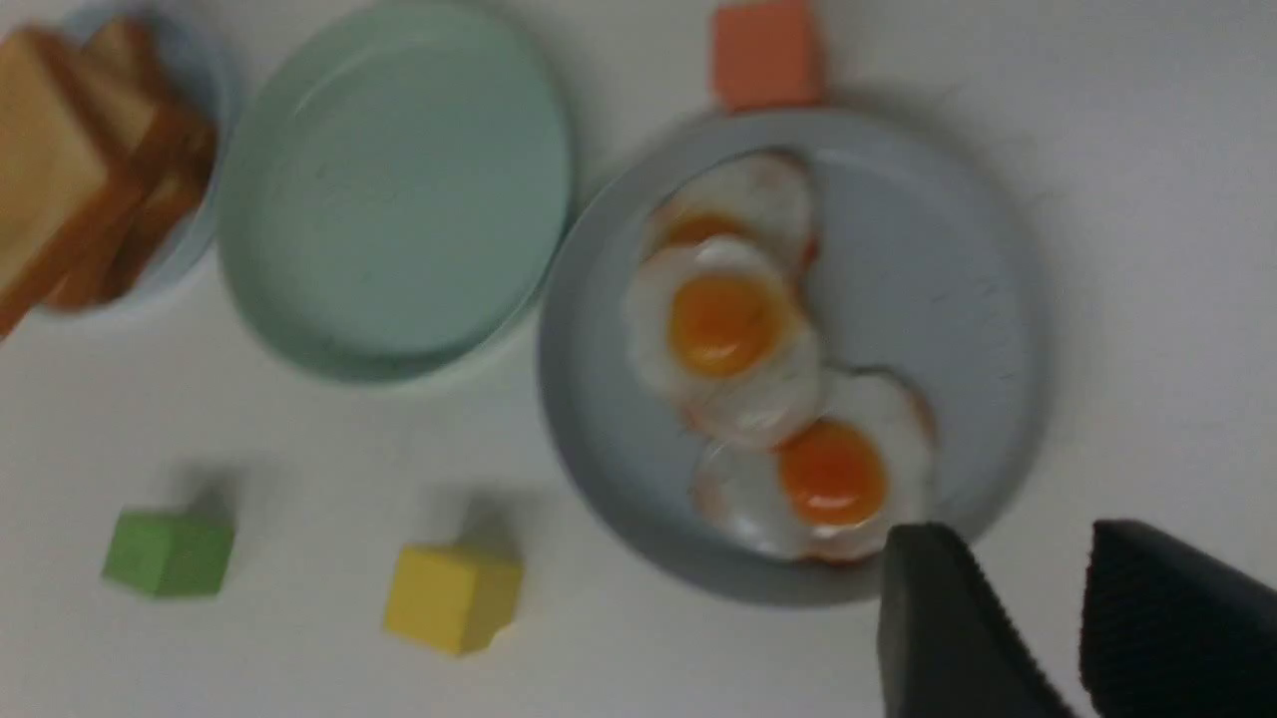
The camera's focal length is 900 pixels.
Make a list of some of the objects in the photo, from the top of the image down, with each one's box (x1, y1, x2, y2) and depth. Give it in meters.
- orange cube: [712, 0, 825, 111], 0.324 m
- light blue plate: [37, 0, 242, 321], 0.469 m
- light green plate: [218, 1, 572, 381], 0.414 m
- bread slice: [84, 16, 216, 301], 0.444 m
- bread slice: [0, 27, 148, 336], 0.403 m
- bread slice: [39, 33, 201, 310], 0.412 m
- gray plate: [539, 111, 1047, 604], 0.322 m
- fried egg: [644, 152, 818, 279], 0.340 m
- fried egg: [623, 235, 822, 449], 0.323 m
- fried egg: [692, 372, 935, 562], 0.312 m
- green cube: [103, 512, 234, 598], 0.386 m
- yellow cube: [384, 545, 523, 656], 0.329 m

